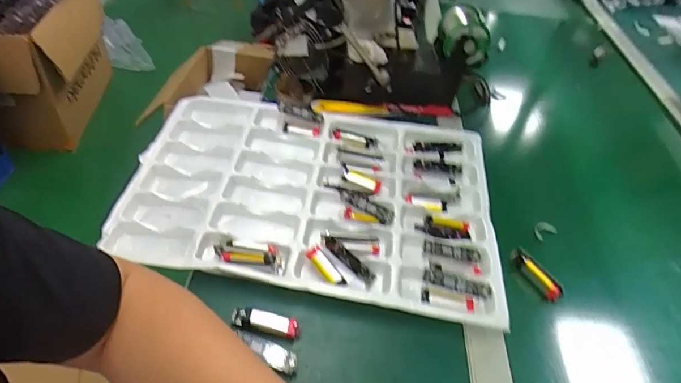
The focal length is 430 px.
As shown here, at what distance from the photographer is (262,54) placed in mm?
1571

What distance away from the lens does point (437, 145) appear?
0.640 meters

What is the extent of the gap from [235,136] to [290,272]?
25.3 cm

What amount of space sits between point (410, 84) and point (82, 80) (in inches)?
75.55

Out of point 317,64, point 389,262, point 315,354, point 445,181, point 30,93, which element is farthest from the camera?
point 30,93

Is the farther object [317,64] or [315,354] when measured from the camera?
[317,64]

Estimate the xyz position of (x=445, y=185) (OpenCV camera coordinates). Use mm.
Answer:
(143, -8, 595)

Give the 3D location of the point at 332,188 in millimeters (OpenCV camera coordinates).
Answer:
(-12, -3, 565)

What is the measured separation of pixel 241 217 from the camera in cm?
52.1

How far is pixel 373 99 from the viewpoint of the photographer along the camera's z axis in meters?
0.728

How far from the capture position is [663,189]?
121.7 cm

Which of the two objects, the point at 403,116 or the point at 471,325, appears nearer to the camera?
the point at 471,325

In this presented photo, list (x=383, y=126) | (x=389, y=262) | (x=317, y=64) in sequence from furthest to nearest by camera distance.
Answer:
1. (x=317, y=64)
2. (x=383, y=126)
3. (x=389, y=262)

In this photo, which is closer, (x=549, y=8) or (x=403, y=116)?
(x=403, y=116)

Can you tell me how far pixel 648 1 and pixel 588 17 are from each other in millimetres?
206

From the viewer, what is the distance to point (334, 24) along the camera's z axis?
656mm

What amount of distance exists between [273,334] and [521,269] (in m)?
0.311

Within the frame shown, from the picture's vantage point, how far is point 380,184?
58.9 cm

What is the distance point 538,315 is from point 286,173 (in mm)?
1386

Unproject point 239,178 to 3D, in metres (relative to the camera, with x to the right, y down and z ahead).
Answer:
(-0.131, -0.017, 0.549)

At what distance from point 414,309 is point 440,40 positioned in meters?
0.477

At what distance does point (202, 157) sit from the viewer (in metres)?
0.586

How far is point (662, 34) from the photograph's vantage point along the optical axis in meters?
1.154
